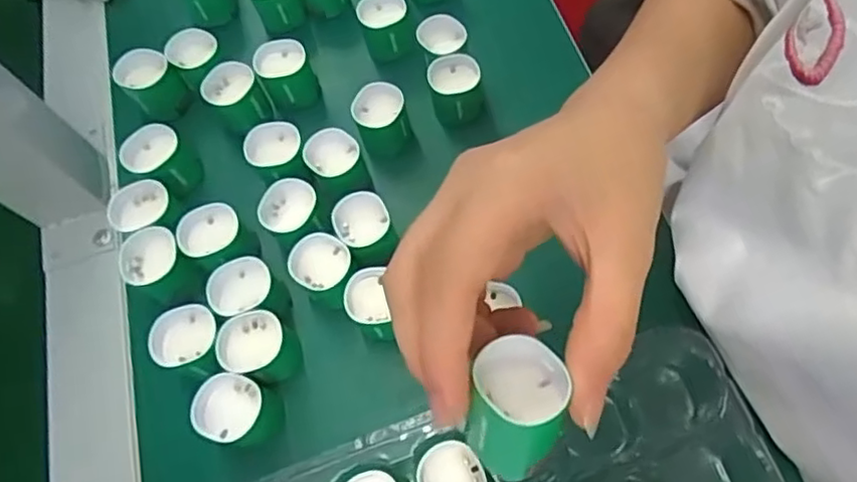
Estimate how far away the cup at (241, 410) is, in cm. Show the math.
Edges: (189, 410), (282, 410)
True size ≈ 4.4 cm
Size in pixels = 282 - 189 = 93 px
Focal length ≈ 640 px
Distance from the camera = focal length × true size / size in pixels = 640 × 4.4 / 93 = 30.3 cm
